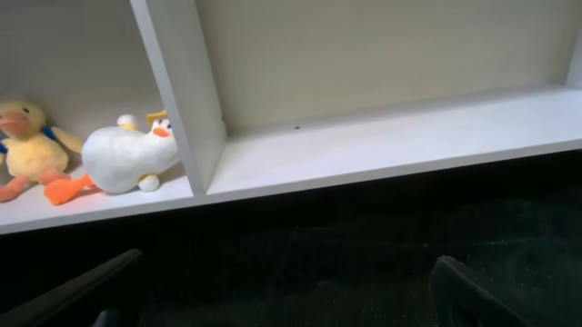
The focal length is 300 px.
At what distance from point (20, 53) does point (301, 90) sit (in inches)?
15.49

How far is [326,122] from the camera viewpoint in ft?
1.527

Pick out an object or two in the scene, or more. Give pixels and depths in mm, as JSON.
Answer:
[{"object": "white shelf", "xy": [382, 149], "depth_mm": 355}, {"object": "yellow plush duck", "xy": [33, 144], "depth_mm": 392}, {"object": "white plush duck", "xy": [127, 156], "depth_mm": 335}]

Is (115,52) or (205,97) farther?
(115,52)

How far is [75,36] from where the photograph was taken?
0.402 m

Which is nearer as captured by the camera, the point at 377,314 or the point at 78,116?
the point at 377,314

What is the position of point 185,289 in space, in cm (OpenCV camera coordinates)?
(-11.4, 13.5, 32.5)

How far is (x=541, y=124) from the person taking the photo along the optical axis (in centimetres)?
35.3

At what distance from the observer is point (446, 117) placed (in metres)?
0.412

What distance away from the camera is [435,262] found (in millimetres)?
302

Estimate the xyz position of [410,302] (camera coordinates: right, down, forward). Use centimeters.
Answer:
(10.9, 12.3, 26.7)

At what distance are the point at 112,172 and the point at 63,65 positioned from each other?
20.6cm

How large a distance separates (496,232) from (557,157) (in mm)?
190

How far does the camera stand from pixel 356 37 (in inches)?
17.17

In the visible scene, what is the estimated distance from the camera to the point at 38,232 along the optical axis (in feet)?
1.530

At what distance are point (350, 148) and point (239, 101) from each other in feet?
0.646

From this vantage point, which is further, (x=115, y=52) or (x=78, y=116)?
(x=78, y=116)

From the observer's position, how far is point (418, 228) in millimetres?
347
